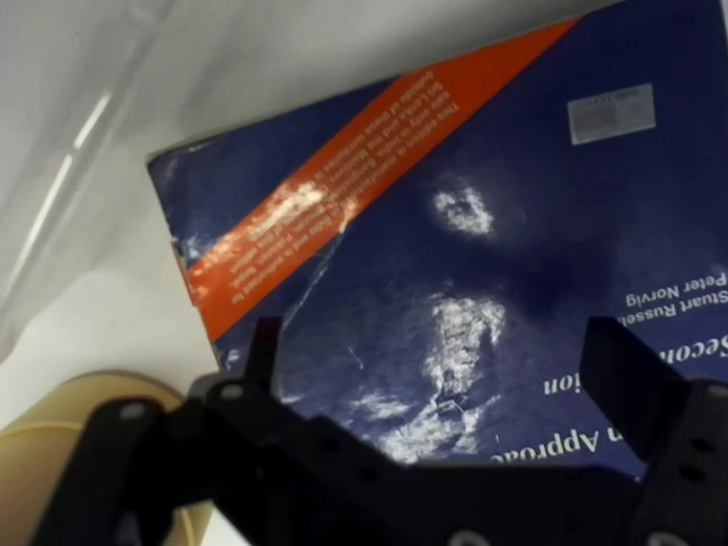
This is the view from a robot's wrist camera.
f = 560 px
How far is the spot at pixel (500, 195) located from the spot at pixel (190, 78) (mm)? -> about 121mm
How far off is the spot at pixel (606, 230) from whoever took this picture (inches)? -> about 7in
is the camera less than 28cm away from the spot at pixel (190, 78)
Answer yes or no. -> yes
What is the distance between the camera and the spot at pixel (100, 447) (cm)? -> about 9cm
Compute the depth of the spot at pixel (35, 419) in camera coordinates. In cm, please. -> about 20cm
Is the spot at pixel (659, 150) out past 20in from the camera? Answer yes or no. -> no
